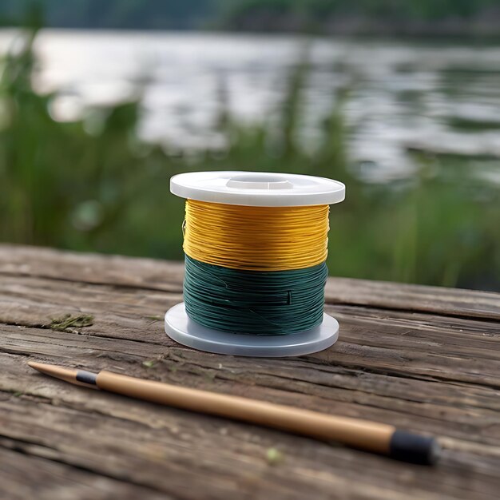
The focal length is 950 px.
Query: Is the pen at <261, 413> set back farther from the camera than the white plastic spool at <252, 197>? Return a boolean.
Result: false
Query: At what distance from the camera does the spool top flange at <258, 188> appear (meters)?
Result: about 0.385 m
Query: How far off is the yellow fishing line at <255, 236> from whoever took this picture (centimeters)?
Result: about 38.2 cm
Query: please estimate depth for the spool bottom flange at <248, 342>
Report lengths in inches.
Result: about 14.9 in
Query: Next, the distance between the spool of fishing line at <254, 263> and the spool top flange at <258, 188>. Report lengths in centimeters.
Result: about 3.0 cm
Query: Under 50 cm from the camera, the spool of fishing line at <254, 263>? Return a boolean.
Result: true
